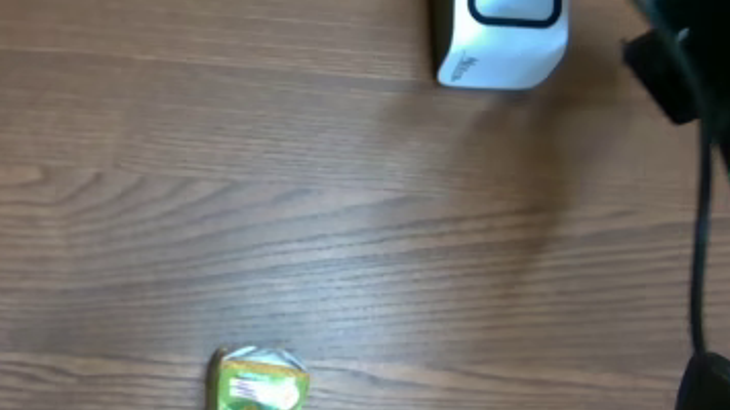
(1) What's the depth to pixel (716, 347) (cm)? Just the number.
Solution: 53.0
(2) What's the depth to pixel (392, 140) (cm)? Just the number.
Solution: 51.1
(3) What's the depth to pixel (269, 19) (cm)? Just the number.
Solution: 51.2
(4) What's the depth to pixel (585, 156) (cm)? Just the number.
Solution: 54.6
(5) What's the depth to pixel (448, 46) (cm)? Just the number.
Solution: 49.0
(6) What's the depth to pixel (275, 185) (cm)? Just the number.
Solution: 48.2
